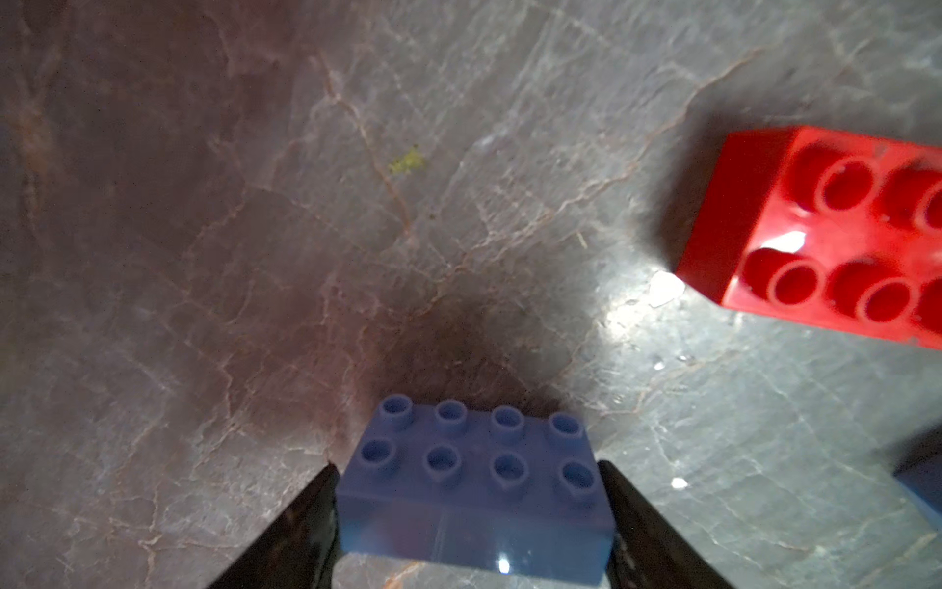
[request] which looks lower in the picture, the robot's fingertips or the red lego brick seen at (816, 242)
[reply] the robot's fingertips
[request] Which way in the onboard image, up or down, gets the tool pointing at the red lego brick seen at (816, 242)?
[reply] up
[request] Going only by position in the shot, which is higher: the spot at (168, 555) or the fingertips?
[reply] the fingertips
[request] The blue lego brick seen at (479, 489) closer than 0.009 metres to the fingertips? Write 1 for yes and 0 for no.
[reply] 0
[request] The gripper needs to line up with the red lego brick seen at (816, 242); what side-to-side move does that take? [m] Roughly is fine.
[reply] right by 0.07
